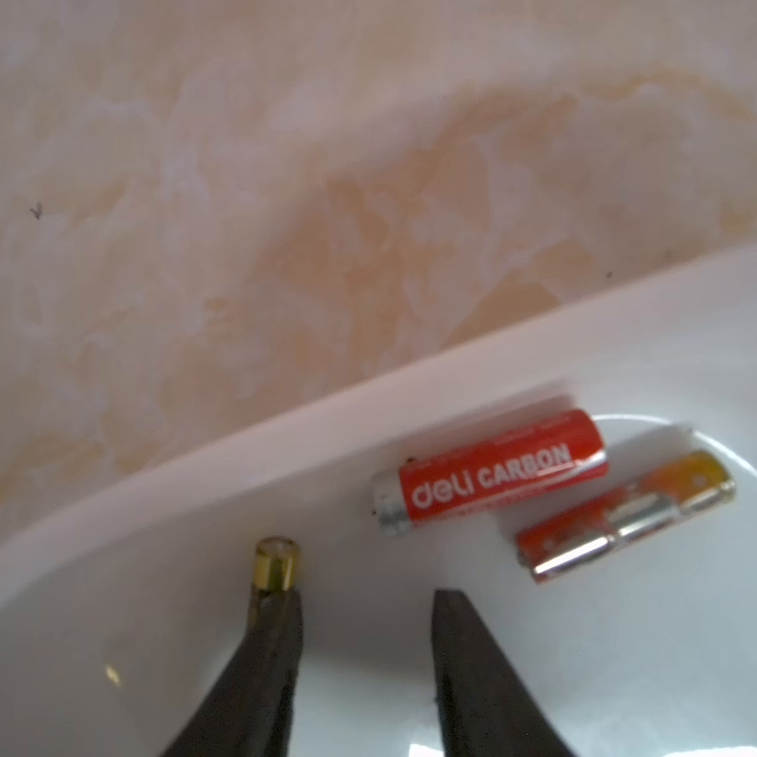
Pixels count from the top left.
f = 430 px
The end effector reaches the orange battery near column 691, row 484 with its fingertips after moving 3 inches to the right, 1 inch up and 0 inches forward.
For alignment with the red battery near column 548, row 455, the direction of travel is right.
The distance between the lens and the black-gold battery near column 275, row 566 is 4 inches.
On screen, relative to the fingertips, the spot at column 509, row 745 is lower.
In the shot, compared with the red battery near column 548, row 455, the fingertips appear lower.
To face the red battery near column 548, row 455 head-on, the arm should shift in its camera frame up.
